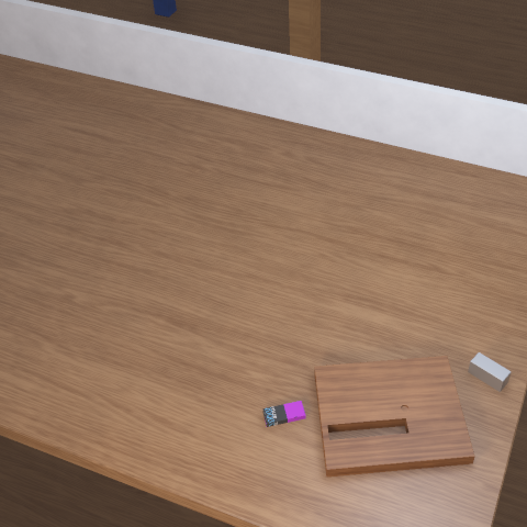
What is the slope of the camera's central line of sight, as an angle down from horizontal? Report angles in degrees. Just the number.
45
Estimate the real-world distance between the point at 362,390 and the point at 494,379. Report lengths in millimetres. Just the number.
182
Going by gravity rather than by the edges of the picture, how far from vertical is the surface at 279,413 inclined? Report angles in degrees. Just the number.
90
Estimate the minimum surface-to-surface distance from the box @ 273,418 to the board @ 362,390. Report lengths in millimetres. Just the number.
19
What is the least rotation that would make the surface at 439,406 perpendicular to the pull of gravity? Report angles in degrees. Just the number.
0
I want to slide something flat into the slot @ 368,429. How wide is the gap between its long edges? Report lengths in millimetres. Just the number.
23
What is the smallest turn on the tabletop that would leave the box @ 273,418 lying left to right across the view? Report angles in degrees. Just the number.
11
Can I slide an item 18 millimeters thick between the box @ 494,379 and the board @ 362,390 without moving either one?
yes
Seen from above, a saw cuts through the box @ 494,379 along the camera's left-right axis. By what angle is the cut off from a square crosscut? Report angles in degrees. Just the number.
43
